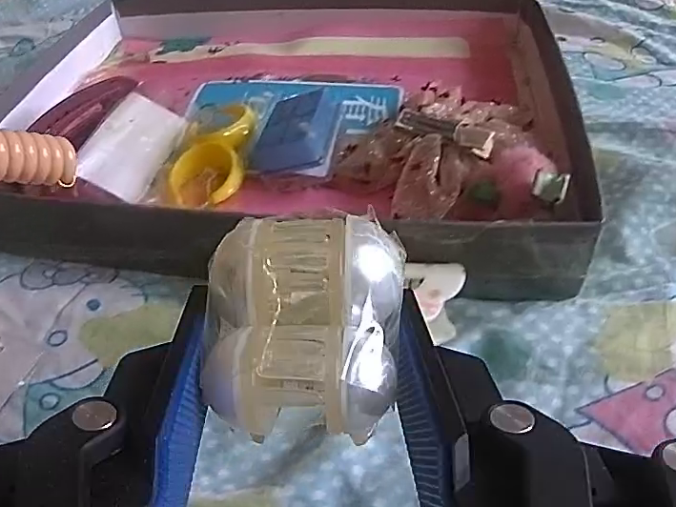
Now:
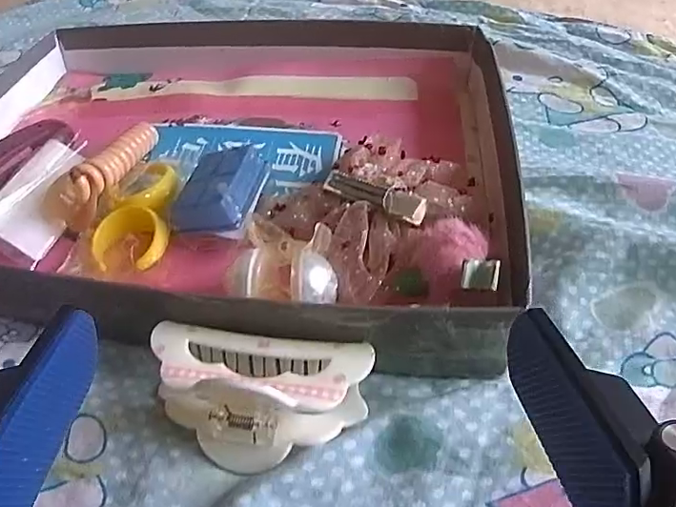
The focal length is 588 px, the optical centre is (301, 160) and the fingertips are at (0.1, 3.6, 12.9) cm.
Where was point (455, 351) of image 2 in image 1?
[536, 268]
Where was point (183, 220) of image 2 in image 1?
[267, 159]
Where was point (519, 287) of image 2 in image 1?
[588, 204]
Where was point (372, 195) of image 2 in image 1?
[442, 130]
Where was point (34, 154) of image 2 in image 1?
[112, 107]
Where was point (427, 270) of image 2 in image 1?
[502, 182]
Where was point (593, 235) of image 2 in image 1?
[648, 171]
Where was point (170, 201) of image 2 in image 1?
[250, 139]
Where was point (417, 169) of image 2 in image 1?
[481, 109]
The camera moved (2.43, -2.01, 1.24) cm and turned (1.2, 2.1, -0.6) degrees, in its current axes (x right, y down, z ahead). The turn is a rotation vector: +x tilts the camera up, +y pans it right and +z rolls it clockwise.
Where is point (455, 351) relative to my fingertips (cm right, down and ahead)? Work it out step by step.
Match in image 1: (536, 268)
Lens distortion: significant, but it mostly cancels in the depth
Without the rotation = (536, 268) rotated by (-1.2, -2.1, 0.6) degrees = (511, 282)
Shift in y = 282 - 351 = -69 px
Pixels from centre = 282 - 160 = 122 px
Depth = (focal length * move down - pixels from centre * move ahead) / shift = (588 * (-2.01) - 122 * 1.24) / (-69) = (-1181.88 - 151.28) / (-69) = -1333.16 / (-69) = 19.3 cm
Right of the camera ≈ 5.4 cm
Down from the camera ≈ 6.7 cm
Offset = (right, down, depth) - fingertips = (5.4, 6.7, 19.3) - (0.1, 3.6, 12.9) = (5.3, 3.1, 6.4) cm
Would closing now pinch that exact spot? no
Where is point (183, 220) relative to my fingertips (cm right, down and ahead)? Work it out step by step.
Match in image 1: (267, 159)
Lens distortion: small
Without the rotation = (267, 159) rotated by (-1.2, -2.1, 0.6) degrees = (245, 171)
Shift in x = 245 - 183 = 62 px
Pixels from centre = 245 - 301 = -56 px
Depth = (focal length * move right - pixels from centre * move ahead) / shift = (588 * 2.43 - (-56) * 1.24) / 62 = (1428.84 - (-69.44)) / 62 = 1498.28 / 62 = 24.2 cm
Right of the camera = (x - centre x) * depth / focal length = (183 - 301) * 24.2 / 588 = -4.9 cm
Down from the camera = (y - centre y) * depth / focal length = (220 - 160) * 24.2 / 588 = 2.5 cm
Offset = (right, down, depth) - fingertips = (-4.9, 2.5, 24.2) - (0.1, 3.6, 12.9) = (-5.0, -1.1, 11.3) cm
Would closing now pinch that exact spot? no
